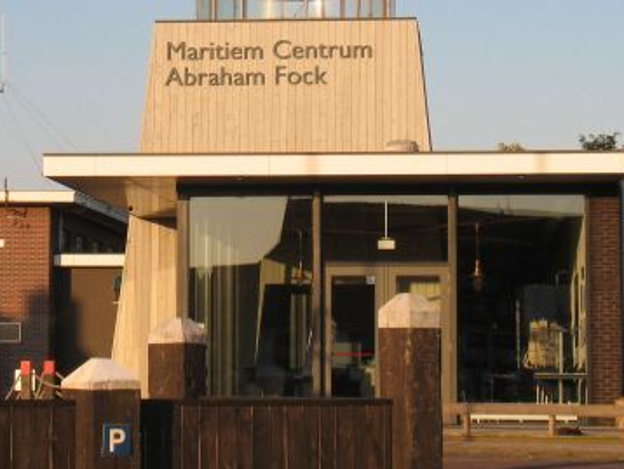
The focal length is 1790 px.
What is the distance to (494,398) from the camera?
2456 cm

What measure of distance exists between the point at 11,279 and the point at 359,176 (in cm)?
1079

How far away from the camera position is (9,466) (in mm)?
13137

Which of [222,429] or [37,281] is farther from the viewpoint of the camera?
[37,281]

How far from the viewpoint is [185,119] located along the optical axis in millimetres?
26146

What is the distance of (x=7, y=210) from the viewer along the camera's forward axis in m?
32.5

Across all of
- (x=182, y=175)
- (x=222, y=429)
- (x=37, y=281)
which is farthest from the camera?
(x=37, y=281)

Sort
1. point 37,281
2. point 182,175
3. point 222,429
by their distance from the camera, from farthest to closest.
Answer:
point 37,281, point 182,175, point 222,429

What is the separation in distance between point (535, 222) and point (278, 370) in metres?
4.06

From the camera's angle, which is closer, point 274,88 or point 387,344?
point 387,344

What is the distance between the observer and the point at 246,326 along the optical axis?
24.7 meters

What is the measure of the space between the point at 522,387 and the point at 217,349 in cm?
420

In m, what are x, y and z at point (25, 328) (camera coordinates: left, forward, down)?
(5.22, 32.53, 1.72)

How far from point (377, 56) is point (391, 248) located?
3.27 m

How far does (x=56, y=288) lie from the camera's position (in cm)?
3306

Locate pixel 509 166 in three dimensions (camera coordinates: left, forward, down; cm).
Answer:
(-257, 2342, -89)

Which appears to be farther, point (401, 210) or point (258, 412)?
point (401, 210)

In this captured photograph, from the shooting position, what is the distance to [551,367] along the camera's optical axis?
2450 centimetres

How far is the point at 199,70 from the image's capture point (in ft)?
86.1

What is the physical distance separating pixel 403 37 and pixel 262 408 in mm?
13249

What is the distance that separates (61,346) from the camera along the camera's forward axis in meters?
33.0

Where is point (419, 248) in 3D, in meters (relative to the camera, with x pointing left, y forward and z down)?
(-1.45, 24.48, 0.19)

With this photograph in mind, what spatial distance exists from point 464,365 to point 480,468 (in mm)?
4262
